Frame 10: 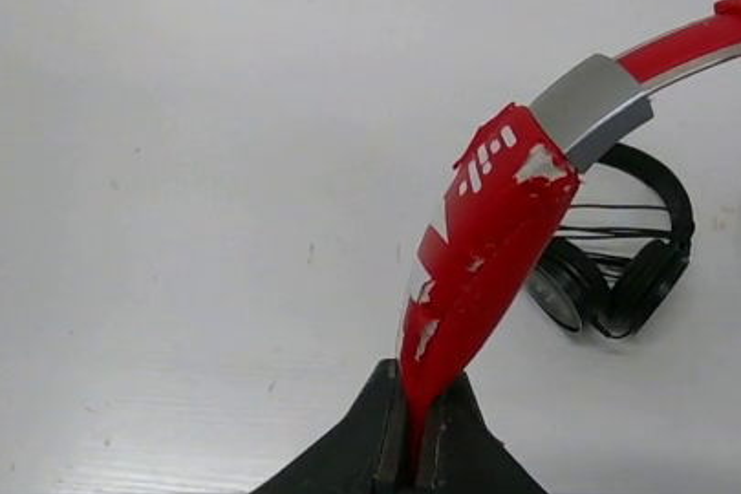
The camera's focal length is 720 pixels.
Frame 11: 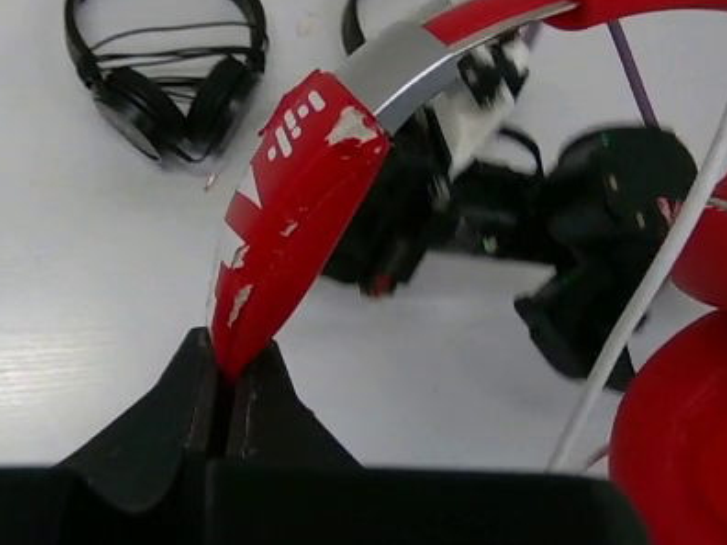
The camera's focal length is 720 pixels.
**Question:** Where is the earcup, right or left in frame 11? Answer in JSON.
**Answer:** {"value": "left"}

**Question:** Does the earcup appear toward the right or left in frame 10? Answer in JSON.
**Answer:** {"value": "right"}

